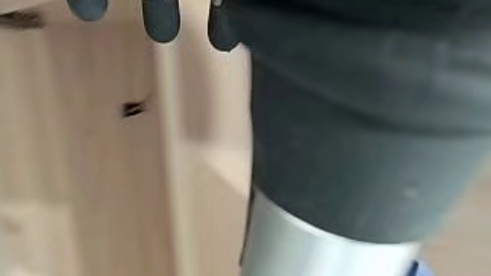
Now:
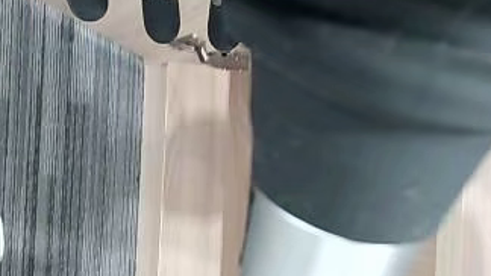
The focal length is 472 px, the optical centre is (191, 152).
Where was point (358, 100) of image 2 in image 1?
on the gripper
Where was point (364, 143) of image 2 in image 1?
on the gripper
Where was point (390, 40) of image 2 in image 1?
on the gripper
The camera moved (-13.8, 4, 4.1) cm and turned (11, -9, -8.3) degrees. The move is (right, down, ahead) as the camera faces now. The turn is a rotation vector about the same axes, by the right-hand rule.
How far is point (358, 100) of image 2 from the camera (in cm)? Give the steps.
Same point in image 1: it moves with the camera, so can't triangulate
Estimated depth ≈ 6.1 cm
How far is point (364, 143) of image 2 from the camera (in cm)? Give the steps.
Same point in image 1: it moves with the camera, so can't triangulate
Estimated depth ≈ 6.4 cm
